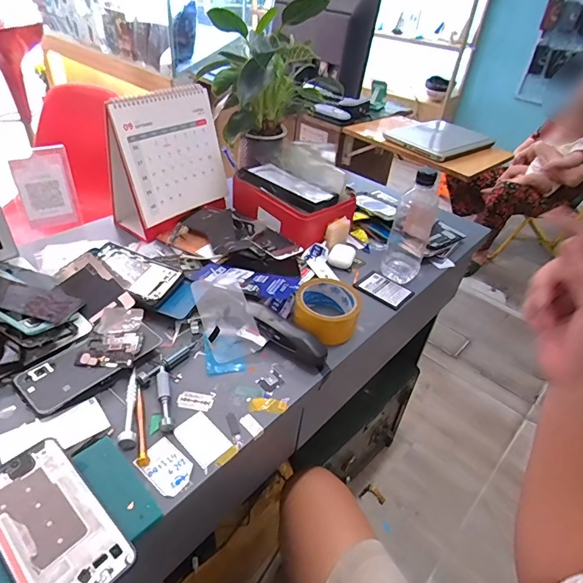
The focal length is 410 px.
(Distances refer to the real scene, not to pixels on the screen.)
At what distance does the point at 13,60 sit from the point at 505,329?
2857 millimetres

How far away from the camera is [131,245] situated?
725 millimetres

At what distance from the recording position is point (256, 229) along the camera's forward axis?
74.6cm

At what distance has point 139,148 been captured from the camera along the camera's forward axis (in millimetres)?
675

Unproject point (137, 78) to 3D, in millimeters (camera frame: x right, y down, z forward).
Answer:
(-871, -1206, 2301)

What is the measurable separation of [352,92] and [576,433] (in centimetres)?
140.3

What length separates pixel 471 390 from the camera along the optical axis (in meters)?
1.475

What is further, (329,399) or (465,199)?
(465,199)

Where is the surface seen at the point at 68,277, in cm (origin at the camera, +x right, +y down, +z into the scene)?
(-33.7, -2.1, 61.4)

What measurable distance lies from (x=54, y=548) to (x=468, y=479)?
116.9 centimetres

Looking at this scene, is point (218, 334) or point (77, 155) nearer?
point (218, 334)

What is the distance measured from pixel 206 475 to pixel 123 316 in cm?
25.6

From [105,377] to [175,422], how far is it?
10.6cm

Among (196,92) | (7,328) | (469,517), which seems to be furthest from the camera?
(469,517)

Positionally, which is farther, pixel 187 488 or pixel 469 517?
pixel 469 517

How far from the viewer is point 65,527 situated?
0.355m

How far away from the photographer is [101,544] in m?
0.347

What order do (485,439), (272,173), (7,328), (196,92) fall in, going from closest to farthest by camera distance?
(7,328)
(196,92)
(272,173)
(485,439)

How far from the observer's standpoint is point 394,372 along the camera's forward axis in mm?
1072

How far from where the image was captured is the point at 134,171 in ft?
2.209

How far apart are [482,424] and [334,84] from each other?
4.298ft

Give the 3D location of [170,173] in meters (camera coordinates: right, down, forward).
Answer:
(-0.219, -0.213, 0.735)

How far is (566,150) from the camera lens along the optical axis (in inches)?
70.24
